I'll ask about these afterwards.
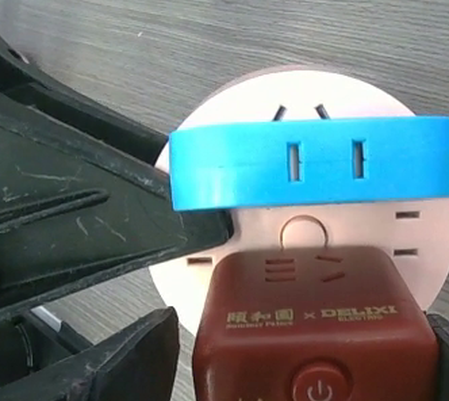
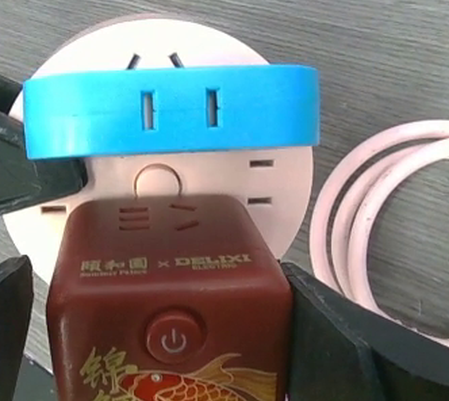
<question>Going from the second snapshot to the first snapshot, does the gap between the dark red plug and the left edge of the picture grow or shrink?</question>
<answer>Grow.</answer>
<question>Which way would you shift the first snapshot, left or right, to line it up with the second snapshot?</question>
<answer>Left.</answer>
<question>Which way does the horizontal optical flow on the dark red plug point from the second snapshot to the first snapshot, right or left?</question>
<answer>Right.</answer>
